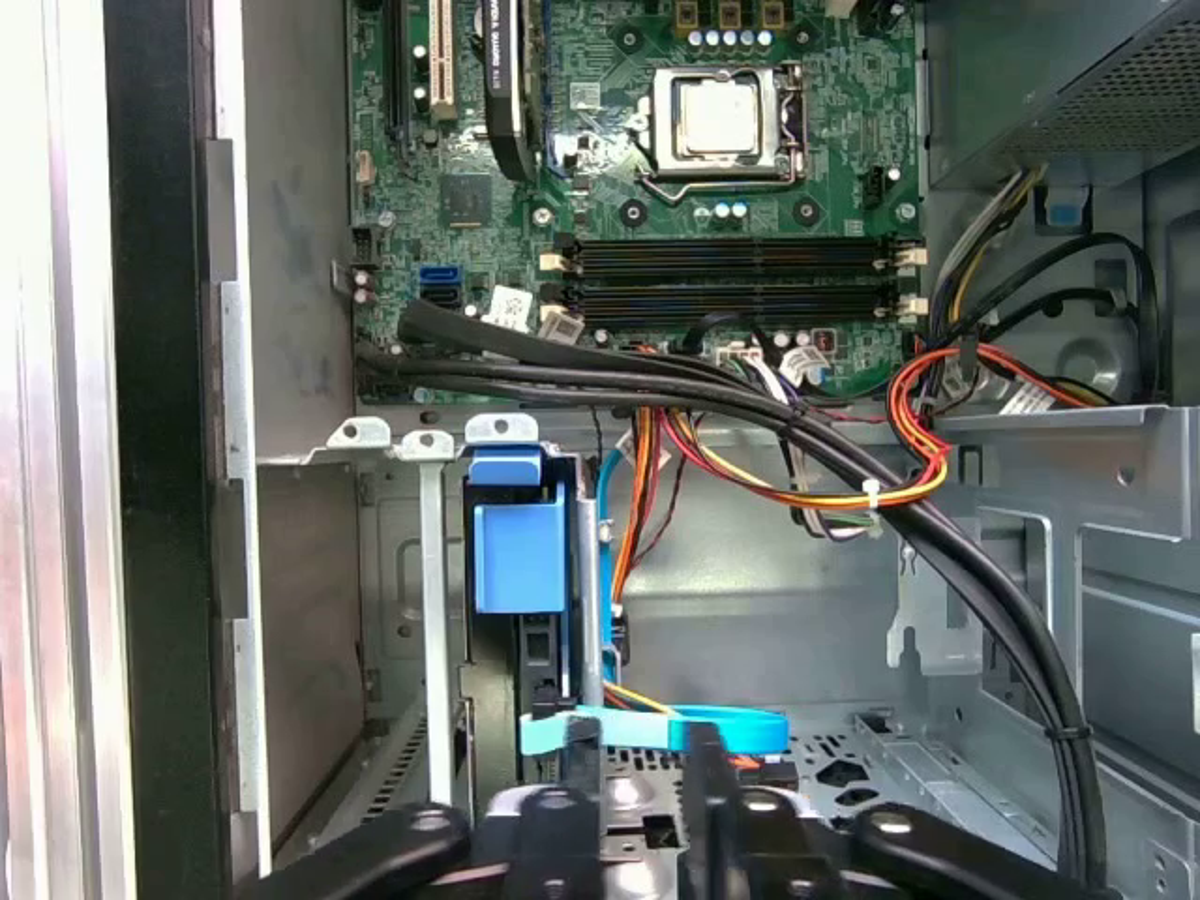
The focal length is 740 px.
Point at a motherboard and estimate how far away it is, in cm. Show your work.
Position in the image: (597, 173)
Edge pixels: (351, 197), (917, 197)
Size in the image = 917 - 351 = 566 px
Actual size ≈ 24.5 cm
Depth = focal length * actual size / size in the image = 740 * 24.5 / 566 = 32.0 cm
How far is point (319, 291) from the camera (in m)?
0.280
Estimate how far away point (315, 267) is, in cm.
27.9
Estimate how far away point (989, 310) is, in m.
0.308
